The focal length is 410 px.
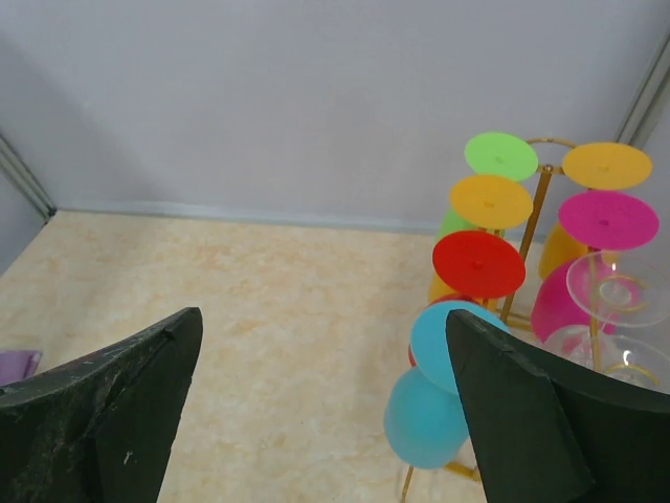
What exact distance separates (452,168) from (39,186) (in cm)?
94.3

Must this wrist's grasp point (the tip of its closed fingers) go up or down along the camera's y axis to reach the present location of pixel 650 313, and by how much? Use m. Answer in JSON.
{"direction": "down", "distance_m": 0.021}

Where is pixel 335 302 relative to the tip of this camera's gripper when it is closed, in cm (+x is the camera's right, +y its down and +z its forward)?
(0.5, 6.4, 58.2)

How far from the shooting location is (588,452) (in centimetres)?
6.8

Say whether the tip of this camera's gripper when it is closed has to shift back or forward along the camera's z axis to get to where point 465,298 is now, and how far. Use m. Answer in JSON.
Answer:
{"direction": "forward", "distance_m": 0.178}

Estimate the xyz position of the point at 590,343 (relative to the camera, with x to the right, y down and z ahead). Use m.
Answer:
(0.177, 0.061, 0.281)

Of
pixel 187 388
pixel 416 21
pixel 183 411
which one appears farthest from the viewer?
pixel 183 411

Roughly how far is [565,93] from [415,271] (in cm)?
36.9

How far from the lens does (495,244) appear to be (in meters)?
0.349

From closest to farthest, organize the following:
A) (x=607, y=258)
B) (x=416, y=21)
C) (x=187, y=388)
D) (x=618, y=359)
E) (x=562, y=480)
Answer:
(x=562, y=480) → (x=187, y=388) → (x=618, y=359) → (x=607, y=258) → (x=416, y=21)

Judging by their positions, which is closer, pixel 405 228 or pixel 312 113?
pixel 312 113

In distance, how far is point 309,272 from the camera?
78.1 cm

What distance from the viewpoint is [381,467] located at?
1.799 ft

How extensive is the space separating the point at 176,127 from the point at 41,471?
2.642 feet

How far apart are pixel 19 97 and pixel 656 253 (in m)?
1.119

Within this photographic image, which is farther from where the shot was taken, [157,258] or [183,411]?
[157,258]

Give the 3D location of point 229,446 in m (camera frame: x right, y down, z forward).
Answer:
(-0.150, 0.275, 0.584)

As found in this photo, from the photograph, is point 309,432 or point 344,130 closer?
point 309,432

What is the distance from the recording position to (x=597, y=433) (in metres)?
0.066

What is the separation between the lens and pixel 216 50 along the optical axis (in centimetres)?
65.0

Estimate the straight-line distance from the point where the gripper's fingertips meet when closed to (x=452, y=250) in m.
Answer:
0.223

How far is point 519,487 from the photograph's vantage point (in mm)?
92

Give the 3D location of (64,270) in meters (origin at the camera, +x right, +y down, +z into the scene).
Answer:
(-0.559, 0.033, 0.840)

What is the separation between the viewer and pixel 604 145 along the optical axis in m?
0.417

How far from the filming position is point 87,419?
78 mm

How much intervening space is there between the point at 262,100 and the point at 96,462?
697 mm

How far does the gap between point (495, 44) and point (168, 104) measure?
0.556 m
